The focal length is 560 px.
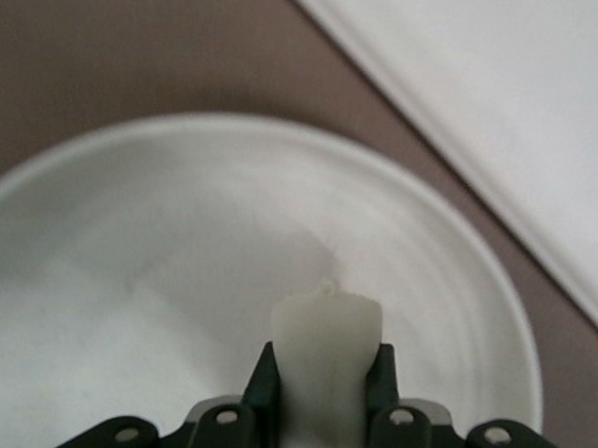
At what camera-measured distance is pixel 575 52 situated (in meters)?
0.166

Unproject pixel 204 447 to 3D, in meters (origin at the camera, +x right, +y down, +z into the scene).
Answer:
(-0.018, 0.043, 0.114)

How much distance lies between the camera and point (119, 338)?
197 mm

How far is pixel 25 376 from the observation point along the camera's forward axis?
19.9 cm

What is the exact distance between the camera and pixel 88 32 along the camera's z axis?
0.565ft

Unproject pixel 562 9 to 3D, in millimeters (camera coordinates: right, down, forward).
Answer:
(82, -67, 163)

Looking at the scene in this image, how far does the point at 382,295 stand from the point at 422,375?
0.034m

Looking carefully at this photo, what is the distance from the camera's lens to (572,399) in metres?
0.201

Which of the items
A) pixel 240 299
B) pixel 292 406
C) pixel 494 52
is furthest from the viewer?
pixel 240 299

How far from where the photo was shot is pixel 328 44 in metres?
0.170

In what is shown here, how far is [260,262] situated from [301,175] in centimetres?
3.3

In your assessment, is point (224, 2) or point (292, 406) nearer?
point (292, 406)

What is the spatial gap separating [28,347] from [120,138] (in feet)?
0.279

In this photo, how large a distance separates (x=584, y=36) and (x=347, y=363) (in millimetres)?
125

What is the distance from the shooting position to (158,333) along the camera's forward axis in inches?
7.71

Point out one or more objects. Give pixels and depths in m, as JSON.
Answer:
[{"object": "bun", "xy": [324, 349], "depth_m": 0.138}]

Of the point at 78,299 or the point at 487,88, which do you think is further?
the point at 78,299

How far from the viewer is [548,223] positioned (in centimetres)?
18.1
